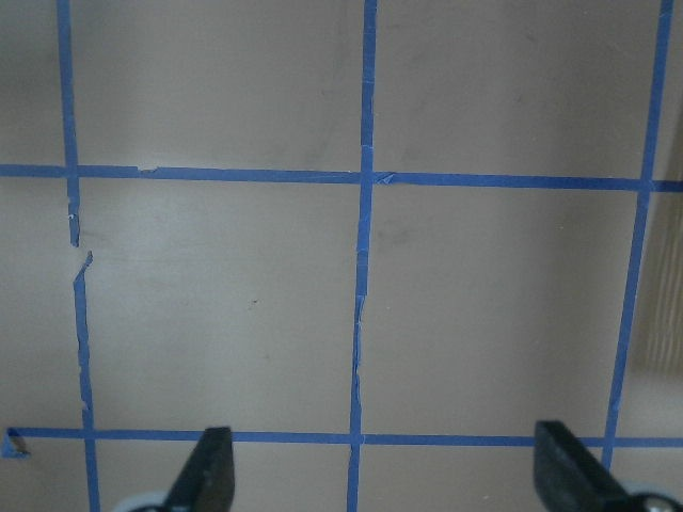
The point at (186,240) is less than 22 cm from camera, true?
no
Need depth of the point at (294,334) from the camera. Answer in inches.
about 17.3 in
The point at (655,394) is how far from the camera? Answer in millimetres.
about 456 mm
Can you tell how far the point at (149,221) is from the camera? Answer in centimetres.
about 42.0 cm
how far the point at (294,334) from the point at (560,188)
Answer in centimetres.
about 26.2 cm
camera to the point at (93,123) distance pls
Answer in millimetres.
about 404 mm
